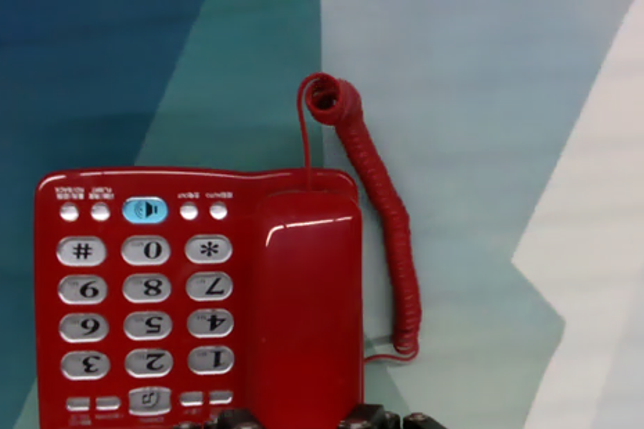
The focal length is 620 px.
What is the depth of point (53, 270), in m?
0.300
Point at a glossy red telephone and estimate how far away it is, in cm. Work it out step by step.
Location: (200, 260)
Opposite edges: (36, 327), (408, 230)
Size in pixels = sqrt((408 - 36)^2 + (327 - 230)^2) = 384 px
Physical size ≈ 19.7 cm
Depth = focal length * physical size / size in pixels = 620 * 19.7 / 384 = 31.8 cm
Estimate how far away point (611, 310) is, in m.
0.377
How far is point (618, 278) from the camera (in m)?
0.373
